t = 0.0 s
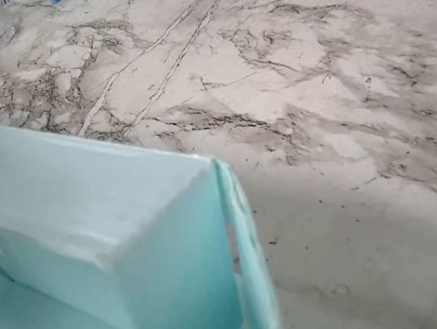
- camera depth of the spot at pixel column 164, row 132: 257 mm
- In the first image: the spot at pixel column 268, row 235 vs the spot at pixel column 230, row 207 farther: The spot at pixel column 268, row 235
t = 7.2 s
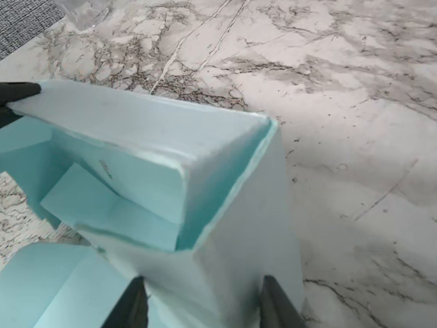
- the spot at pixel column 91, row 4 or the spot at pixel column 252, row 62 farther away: The spot at pixel column 91, row 4
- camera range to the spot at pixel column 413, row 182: 176 mm
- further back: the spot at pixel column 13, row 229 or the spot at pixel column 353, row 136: The spot at pixel column 13, row 229
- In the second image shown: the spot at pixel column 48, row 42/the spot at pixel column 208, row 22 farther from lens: The spot at pixel column 48, row 42
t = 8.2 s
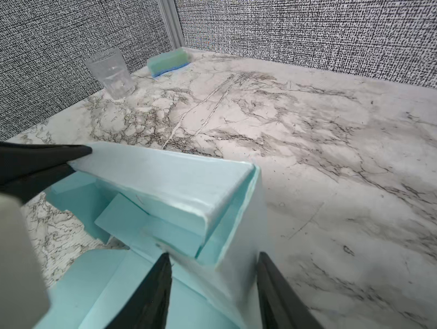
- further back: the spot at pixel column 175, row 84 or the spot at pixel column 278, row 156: The spot at pixel column 175, row 84
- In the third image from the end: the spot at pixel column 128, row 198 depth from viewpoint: 79 mm
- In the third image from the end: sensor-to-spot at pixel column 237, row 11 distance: 335 mm
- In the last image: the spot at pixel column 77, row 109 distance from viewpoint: 474 mm
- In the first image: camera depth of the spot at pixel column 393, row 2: 281 mm
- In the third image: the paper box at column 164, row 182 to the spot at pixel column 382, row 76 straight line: 427 mm
